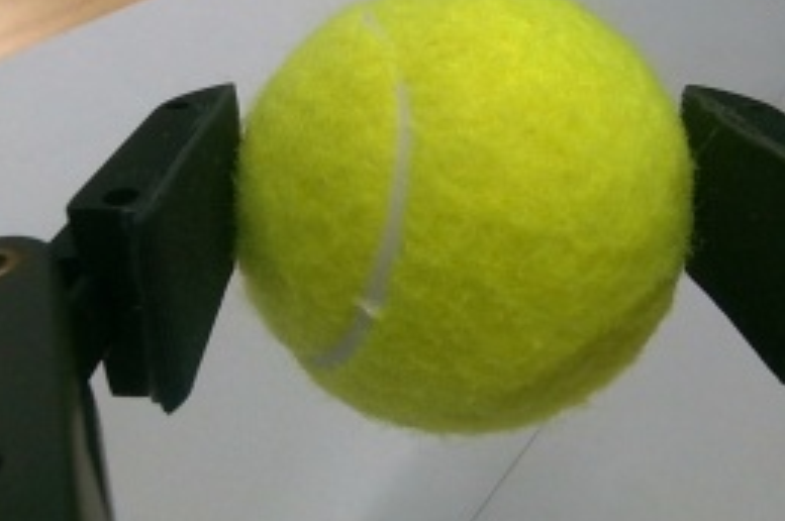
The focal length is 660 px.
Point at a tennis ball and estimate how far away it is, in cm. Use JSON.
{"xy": [465, 165], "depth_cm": 8.0}
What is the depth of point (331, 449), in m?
0.220
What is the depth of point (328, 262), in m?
0.087
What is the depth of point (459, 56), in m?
0.084
